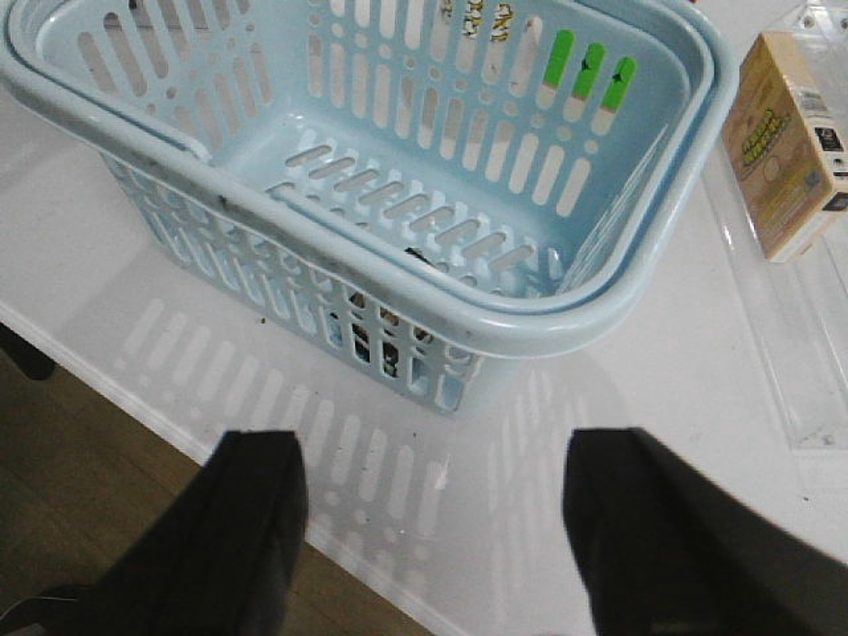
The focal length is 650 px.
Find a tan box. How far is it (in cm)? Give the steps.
Pixel: (790, 146)
Edges: (752, 49), (817, 236)
Apparent size = √((817 − 752)² + (236 − 49)²) = 198 px
Actual size ≈ 15.3 cm
Distance = focal length × actual size / apparent size = 650 × 15.3 / 198 = 50.2 cm
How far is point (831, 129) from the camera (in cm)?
44.1
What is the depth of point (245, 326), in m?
0.429
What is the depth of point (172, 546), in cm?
8.3
